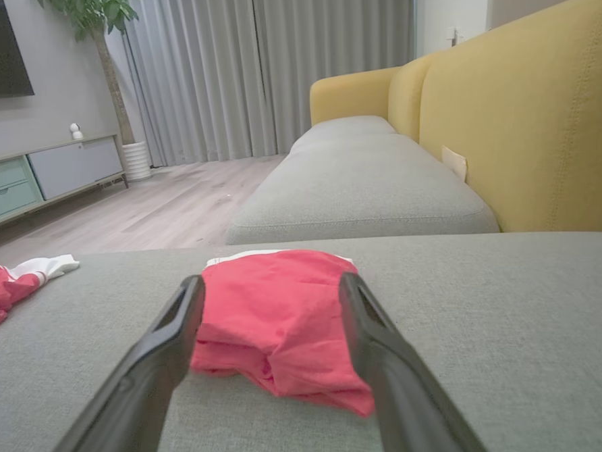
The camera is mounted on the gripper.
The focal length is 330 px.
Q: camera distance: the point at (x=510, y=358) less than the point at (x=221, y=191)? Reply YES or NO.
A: YES
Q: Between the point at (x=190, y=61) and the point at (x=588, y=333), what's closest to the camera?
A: the point at (x=588, y=333)
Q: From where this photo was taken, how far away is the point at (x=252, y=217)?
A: approximately 73.6 cm
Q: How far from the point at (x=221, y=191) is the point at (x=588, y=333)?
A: approximately 241.9 cm
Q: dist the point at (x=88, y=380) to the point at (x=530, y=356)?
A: approximately 34.3 cm
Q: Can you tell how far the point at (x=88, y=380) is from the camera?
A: approximately 24.8 cm
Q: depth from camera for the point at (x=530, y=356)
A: approximately 24.3 cm
